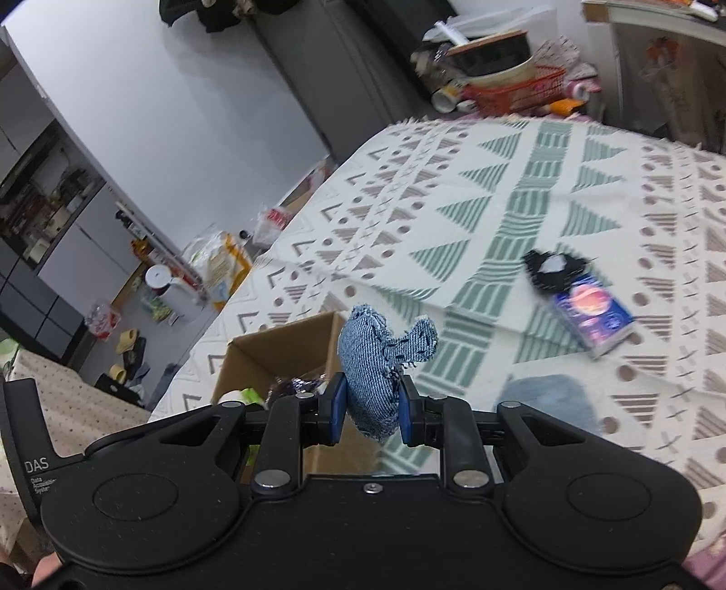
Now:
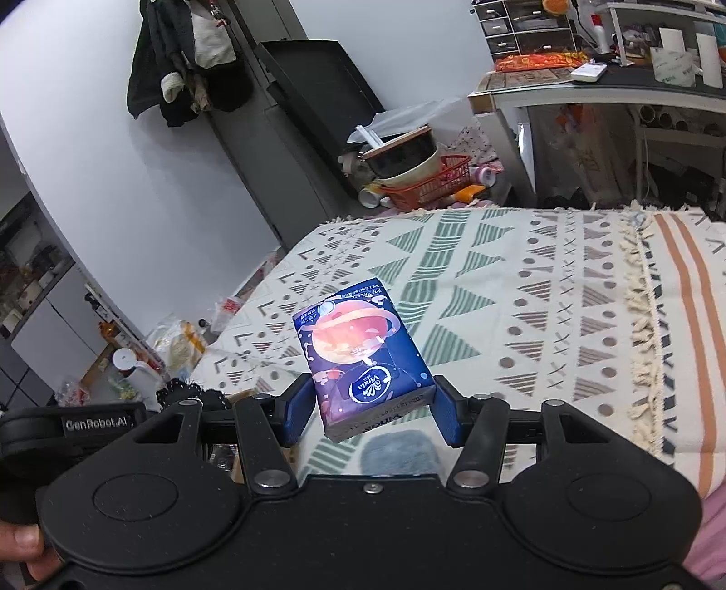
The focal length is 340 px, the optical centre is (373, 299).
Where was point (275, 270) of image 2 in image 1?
[339, 171]
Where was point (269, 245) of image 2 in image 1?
[318, 153]
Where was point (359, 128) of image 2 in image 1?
[439, 24]
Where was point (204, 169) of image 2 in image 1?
[248, 76]
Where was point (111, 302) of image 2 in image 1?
[144, 218]
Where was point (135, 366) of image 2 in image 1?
[170, 283]
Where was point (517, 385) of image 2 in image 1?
[653, 327]
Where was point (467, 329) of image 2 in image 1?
[594, 253]
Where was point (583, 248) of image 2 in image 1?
[699, 187]
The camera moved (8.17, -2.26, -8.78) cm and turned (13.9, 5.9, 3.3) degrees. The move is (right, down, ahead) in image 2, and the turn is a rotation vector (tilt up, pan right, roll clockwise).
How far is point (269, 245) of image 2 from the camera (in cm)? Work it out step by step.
Same point in image 1: (318, 153)
Lens distortion: too large to triangulate
Depth by eye ≈ 182.4 cm
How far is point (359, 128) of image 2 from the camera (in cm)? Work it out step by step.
Same point in image 1: (439, 24)
Lens distortion: too large to triangulate
Depth by eye ≈ 75.0 cm
